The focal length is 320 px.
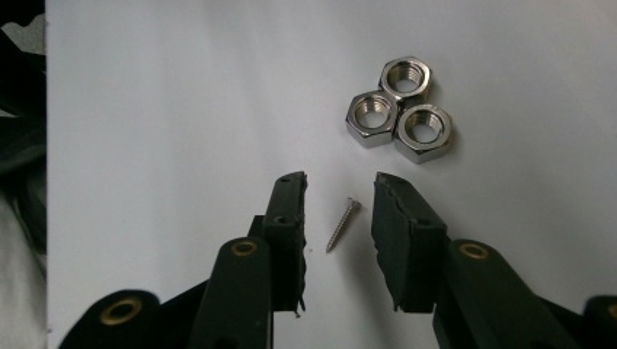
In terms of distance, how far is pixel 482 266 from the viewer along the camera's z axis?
63mm

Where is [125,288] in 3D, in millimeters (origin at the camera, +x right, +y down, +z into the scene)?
(-82, 51, 141)

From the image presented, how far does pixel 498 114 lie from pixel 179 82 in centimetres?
16.0

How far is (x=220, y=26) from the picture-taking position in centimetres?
18.3

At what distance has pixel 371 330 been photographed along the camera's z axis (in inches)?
4.55

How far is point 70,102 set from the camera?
186 millimetres

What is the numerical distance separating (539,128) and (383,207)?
0.275ft

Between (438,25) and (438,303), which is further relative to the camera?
(438,25)

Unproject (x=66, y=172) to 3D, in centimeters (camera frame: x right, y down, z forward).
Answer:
(-13.1, -0.1, 17.0)

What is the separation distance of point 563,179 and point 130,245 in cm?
18.5

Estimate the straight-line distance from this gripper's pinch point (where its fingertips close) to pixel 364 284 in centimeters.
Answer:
3.9

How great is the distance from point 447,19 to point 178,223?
161 mm

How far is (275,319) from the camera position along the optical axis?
124mm

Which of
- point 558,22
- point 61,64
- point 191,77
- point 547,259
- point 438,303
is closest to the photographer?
point 438,303

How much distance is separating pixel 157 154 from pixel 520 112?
16.9 centimetres

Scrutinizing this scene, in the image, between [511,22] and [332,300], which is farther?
[511,22]

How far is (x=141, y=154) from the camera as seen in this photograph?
164 millimetres

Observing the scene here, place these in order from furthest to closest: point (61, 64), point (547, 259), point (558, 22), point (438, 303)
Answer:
point (61, 64), point (558, 22), point (547, 259), point (438, 303)

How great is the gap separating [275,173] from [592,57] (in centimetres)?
14.3

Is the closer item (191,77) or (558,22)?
(558,22)

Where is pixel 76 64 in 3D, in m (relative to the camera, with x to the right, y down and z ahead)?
(-0.145, -0.069, 0.196)

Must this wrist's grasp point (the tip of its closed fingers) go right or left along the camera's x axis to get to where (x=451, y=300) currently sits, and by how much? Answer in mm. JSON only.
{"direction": "right", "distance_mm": 22}

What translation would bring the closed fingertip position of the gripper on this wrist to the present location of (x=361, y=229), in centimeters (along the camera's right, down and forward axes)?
(1.3, 1.5, 1.6)

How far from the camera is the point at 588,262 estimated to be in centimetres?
10.8

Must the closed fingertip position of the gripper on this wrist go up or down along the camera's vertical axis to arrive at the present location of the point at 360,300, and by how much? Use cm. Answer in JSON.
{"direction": "down", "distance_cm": 4.1}

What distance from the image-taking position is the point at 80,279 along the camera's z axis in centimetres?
14.7

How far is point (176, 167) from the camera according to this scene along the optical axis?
157 millimetres
